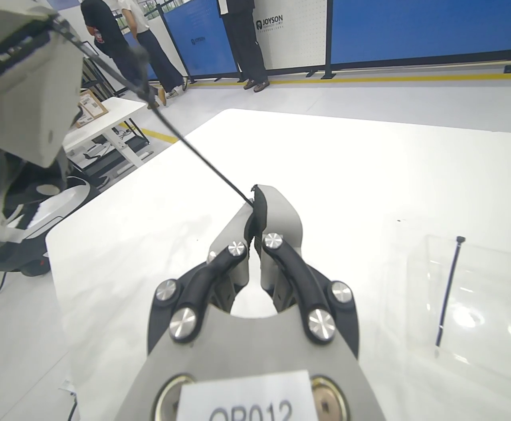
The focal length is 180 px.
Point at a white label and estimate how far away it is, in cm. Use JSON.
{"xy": [282, 396], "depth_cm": 4.3}
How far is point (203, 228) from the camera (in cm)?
29.2
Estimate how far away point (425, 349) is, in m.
0.15
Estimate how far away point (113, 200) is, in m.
0.40
